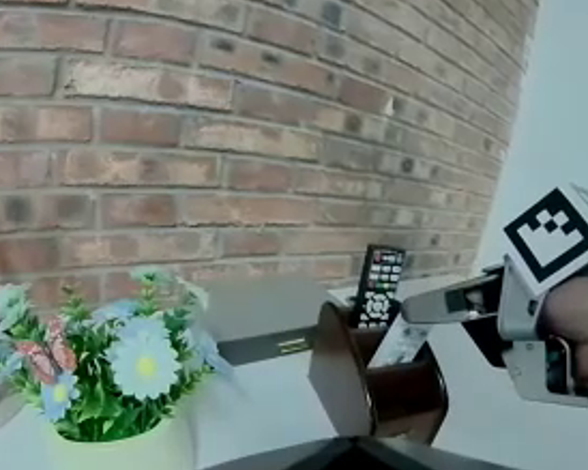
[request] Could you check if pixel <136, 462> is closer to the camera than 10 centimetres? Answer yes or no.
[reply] no
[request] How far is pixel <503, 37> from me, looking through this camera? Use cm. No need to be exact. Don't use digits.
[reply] seventy-three centimetres
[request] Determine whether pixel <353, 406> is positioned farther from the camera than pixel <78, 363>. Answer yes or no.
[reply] yes
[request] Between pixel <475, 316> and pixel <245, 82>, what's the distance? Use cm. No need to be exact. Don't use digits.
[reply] forty-six centimetres
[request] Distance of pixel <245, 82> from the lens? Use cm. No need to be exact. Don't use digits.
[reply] forty-nine centimetres
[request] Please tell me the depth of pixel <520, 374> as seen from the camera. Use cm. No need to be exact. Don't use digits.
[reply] twenty centimetres
